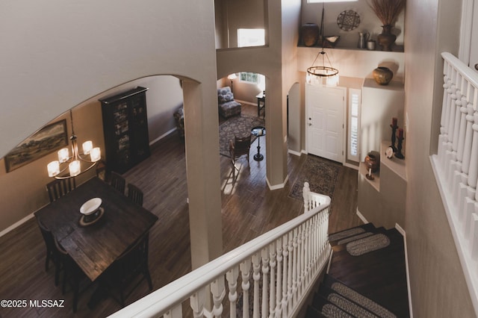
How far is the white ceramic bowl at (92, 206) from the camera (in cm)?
504.7
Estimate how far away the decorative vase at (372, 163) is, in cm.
645.3
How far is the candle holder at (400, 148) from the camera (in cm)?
601.2
